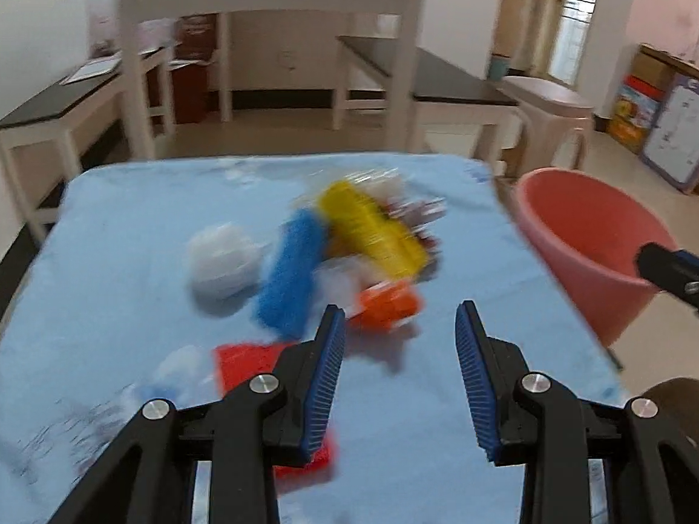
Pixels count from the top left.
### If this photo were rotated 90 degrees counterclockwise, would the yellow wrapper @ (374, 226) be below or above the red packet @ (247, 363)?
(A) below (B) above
(B) above

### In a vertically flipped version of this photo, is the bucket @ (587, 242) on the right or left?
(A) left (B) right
(B) right

